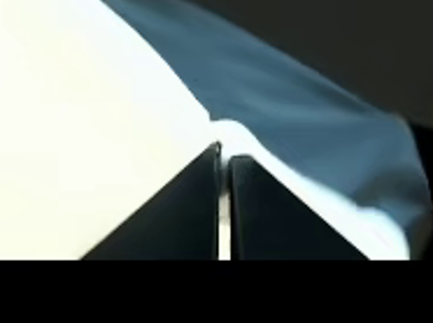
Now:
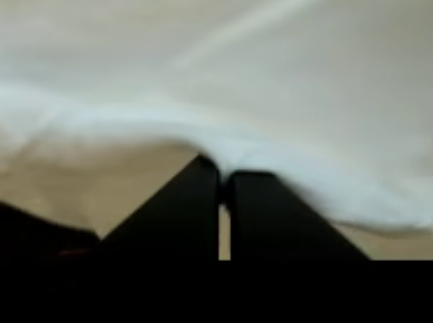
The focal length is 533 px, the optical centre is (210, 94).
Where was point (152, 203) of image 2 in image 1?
on the gripper
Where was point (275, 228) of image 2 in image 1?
on the gripper
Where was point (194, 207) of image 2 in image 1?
on the gripper
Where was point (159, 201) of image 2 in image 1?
on the gripper
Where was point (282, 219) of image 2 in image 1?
on the gripper
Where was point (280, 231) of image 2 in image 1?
on the gripper
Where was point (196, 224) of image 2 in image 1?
on the gripper
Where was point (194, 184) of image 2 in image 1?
on the gripper
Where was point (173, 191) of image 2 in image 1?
on the gripper
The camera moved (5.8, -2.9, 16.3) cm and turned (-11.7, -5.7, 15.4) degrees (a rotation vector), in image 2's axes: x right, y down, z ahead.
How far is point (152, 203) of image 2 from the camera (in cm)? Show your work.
In image 1: it moves with the camera, so can't triangulate
Estimated depth ≈ 12.1 cm
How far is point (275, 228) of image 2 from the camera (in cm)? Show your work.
In image 1: it moves with the camera, so can't triangulate
Estimated depth ≈ 10.9 cm
